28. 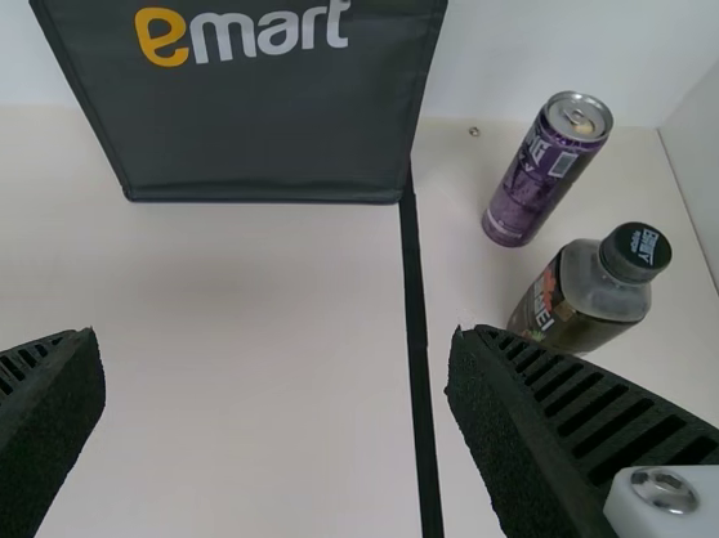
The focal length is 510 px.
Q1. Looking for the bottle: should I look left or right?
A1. right

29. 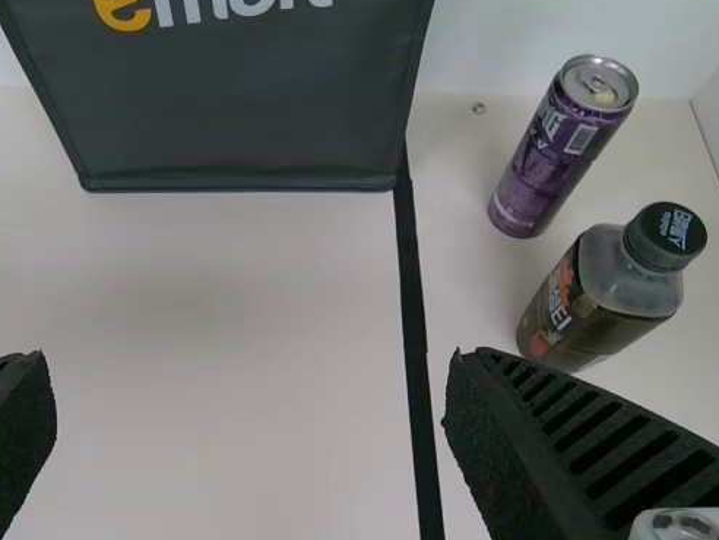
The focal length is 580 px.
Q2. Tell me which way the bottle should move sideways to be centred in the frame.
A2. left

